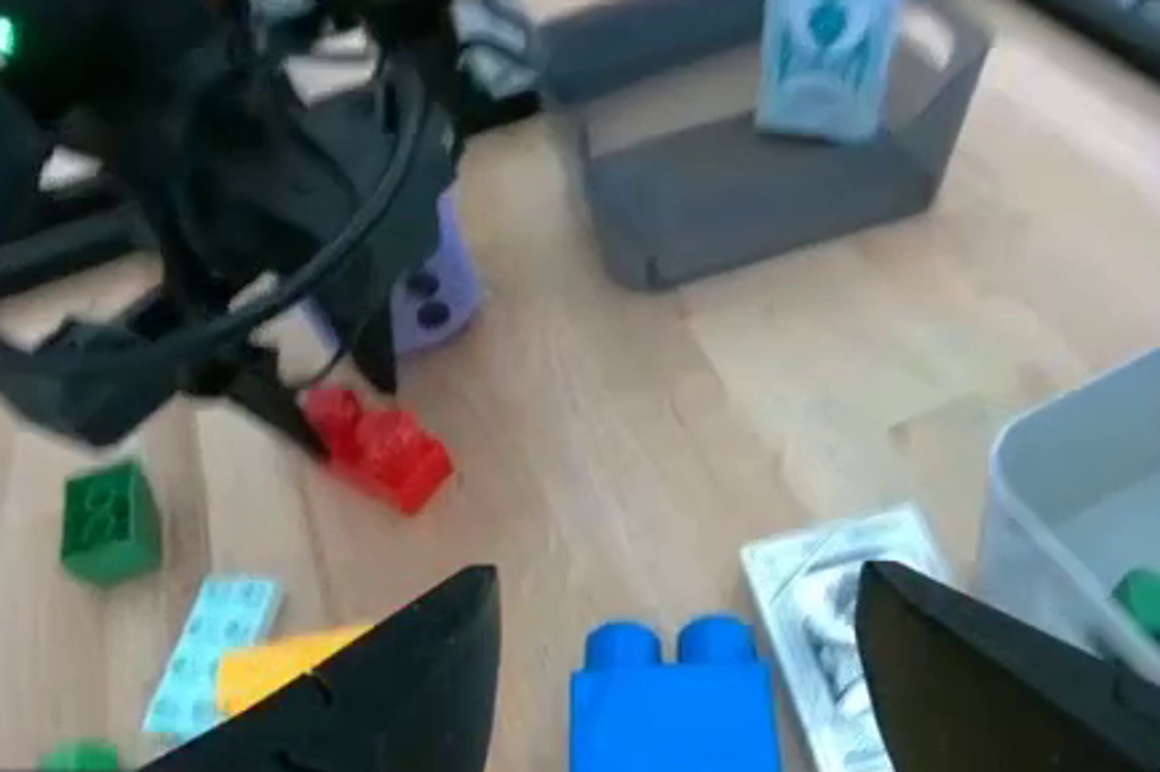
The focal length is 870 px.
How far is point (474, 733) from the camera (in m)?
0.090
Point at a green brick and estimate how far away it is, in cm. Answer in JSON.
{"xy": [110, 535], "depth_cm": 35.5}
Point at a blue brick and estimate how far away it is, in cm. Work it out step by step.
Pixel: (674, 722)
Endpoints: (571, 715), (774, 710)
Size in the image = √((774 − 571)² + (715 − 710)²) = 203 px
True size ≈ 6.3 cm
Distance = focal length × true size ÷ size in the image = 870 × 6.3 ÷ 203 = 27.0 cm
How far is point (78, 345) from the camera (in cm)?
25.3
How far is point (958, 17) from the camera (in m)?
0.390
